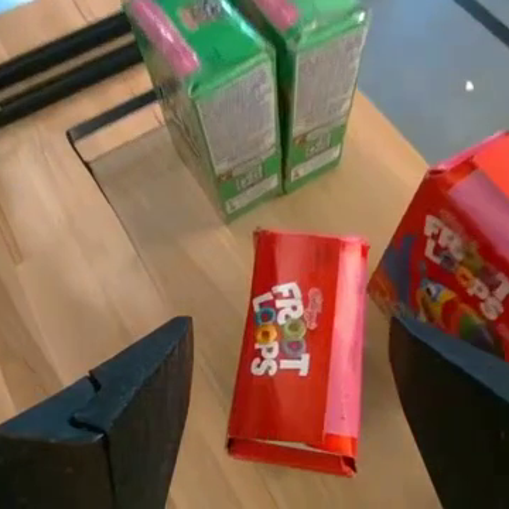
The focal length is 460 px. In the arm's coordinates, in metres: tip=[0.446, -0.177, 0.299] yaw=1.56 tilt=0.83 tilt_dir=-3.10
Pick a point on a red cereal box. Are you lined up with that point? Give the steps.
Red cereal box: at (296, 400)
Where the gripper would land, going straight down: (295, 361)
Gap right in the image ≈ 0.000 m
Gap up in the image ≈ -0.011 m
Image right, in the arm's axes = (cos(yaw), sin(yaw)) = (cos(1.56), sin(1.56)) = (0.011, 1.000)
Image up, in the arm's axes = (-sin(yaw), cos(yaw)) = (-1.000, 0.011)
Move = gap right × image right + gap up × image up = 0.000 × (0.011, 1.000) + (-0.011) × (-1.000, 0.011) = (0.011, 0.000) m
Target = tip + move = (0.446, -0.177) + (0.011, 0.000) = (0.457, -0.177) m
Length of the move = √(0.011² + 0.000²) = 0.011 m
Lined up (within 0.02 m)? 0.011 < 0.02, so yes
